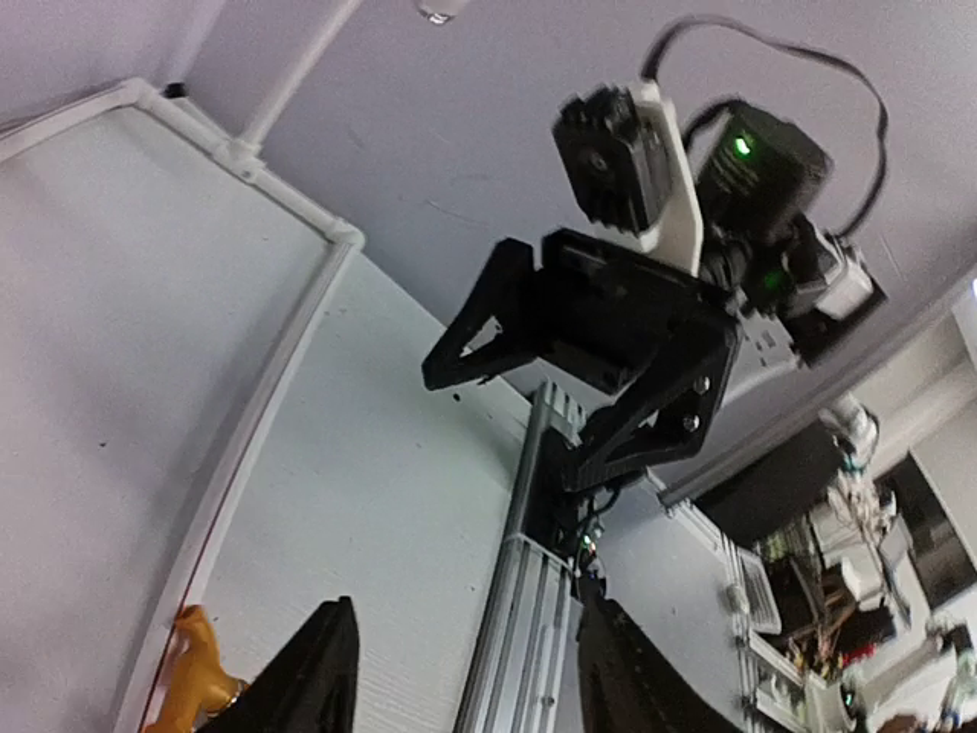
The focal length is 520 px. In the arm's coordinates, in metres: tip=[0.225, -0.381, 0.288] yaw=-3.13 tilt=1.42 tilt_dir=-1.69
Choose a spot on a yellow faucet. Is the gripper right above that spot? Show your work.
Yellow faucet: pixel (202, 686)
Spot straight below the gripper: (176, 728)
Error right in the image ≈ 0.002 m
Error up in the image ≈ 0.026 m
Image right, in the arm's axes = (cos(yaw), sin(yaw)) = (cos(-3.13), sin(-3.13)) = (-1.000, -0.012)
Image up, in the arm's axes = (-sin(yaw), cos(yaw)) = (0.012, -1.000)
Move = error right × image right + error up × image up = 0.002 × (-1.000, -0.012) + 0.026 × (0.012, -1.000) = (-0.002, -0.026) m
Target = tip + move = (0.225, -0.381) + (-0.002, -0.026) = (0.223, -0.407) m
Length of the move = √((-0.002)² + (-0.026)²) = 0.026 m
Lined up (within 0.02 m)? 0.026 ≥ 0.02, so no
